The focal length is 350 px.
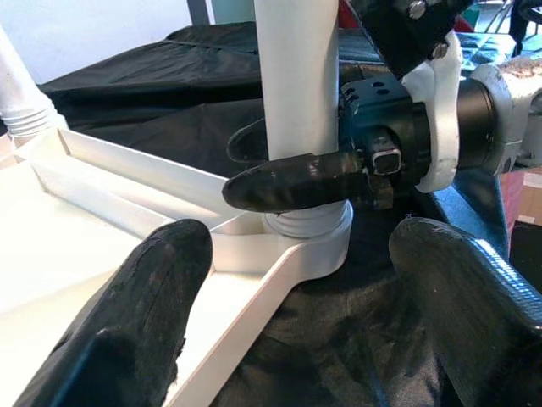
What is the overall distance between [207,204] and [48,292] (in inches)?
4.19

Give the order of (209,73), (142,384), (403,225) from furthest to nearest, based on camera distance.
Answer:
1. (209,73)
2. (403,225)
3. (142,384)

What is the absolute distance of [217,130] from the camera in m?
0.326

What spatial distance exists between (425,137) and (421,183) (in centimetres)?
2.6

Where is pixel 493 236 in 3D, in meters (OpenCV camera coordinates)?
(0.120, 0.016, 0.190)

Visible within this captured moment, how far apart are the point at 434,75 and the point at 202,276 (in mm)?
124

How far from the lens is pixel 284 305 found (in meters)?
0.182

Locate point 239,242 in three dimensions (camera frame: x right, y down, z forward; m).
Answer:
(-0.019, 0.020, 0.190)

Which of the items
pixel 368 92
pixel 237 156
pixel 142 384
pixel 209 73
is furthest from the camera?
pixel 209 73

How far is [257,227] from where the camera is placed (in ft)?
0.655

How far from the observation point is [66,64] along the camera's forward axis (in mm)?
564

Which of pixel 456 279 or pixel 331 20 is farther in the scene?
pixel 331 20

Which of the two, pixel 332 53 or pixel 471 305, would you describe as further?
pixel 332 53

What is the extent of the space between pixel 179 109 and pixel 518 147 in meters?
0.312

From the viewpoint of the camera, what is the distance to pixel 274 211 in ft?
0.537

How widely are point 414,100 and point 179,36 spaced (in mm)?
669

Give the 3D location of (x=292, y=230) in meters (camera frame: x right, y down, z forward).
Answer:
(0.009, 0.012, 0.179)

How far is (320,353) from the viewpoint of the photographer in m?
0.161

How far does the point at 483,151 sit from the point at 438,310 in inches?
4.86

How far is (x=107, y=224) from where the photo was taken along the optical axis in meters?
0.235

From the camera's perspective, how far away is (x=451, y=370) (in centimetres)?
7.4

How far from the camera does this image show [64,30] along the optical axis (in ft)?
1.817

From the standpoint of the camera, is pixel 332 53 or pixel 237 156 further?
pixel 237 156
